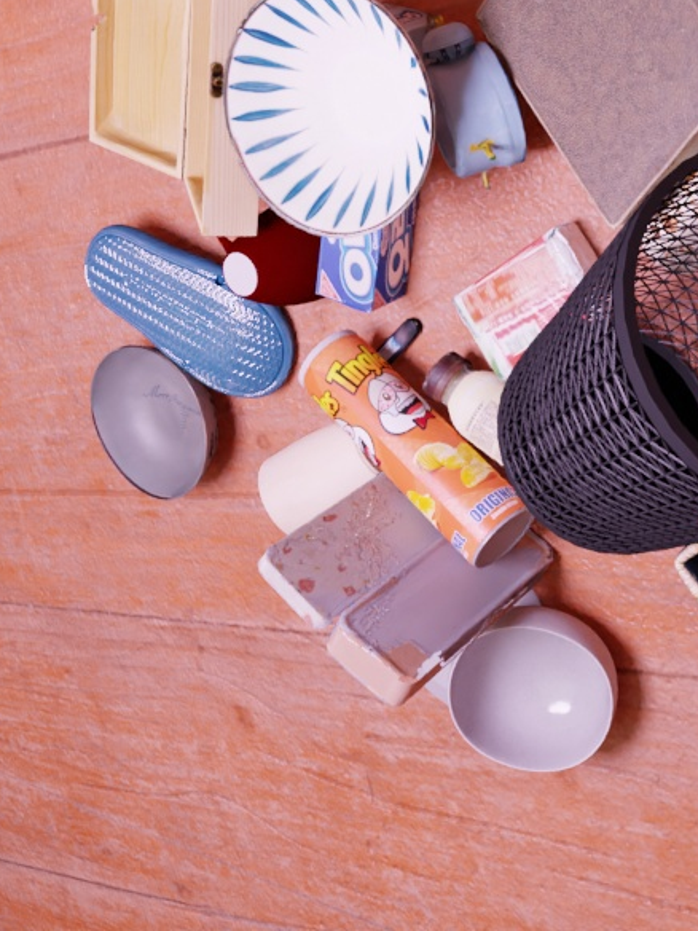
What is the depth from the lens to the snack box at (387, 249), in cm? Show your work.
Opposite edges: (407, 8), (356, 310)
Real size across the line of sight: about 23.1 cm
Size in the image = sqrt((407 - 356)^2 + (310 - 8)^2) = 306 px
Focal length: about 1460 px
Distance = focal length * real size / size in the image = 1460 * 23.1 / 306 = 110.2 cm
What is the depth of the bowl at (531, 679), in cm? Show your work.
Opposite edges: (447, 689), (617, 689)
Real size across the line of sight: about 13.5 cm
Size in the image = 617 - 447 = 170 px
Distance = focal length * real size / size in the image = 1460 * 13.5 / 170 = 115.9 cm
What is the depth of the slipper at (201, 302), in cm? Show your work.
Opposite edges: (91, 238), (287, 379)
Real size across the line of sight: about 21.0 cm
Size in the image = sqrt((287 - 91)^2 + (379 - 238)^2) = 241 px
Distance = focal length * real size / size in the image = 1460 * 21.0 / 241 = 127.2 cm
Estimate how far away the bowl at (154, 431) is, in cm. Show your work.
Opposite edges: (155, 348), (155, 497)
Real size across the line of sight: about 13.7 cm
Size in the image = 497 - 348 = 149 px
Distance = focal length * real size / size in the image = 1460 * 13.7 / 149 = 134.2 cm
